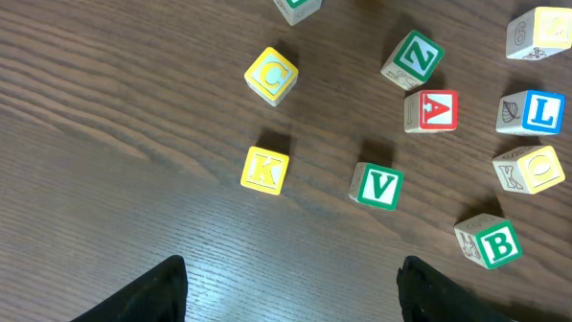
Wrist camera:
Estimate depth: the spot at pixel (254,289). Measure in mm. around 258 mm
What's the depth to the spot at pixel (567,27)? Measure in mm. around 229 mm
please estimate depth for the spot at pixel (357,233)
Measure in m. around 0.259 m
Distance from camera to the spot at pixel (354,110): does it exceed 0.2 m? yes
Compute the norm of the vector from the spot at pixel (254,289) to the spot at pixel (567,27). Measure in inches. around 12.5 in
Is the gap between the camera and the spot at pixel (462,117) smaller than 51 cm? yes
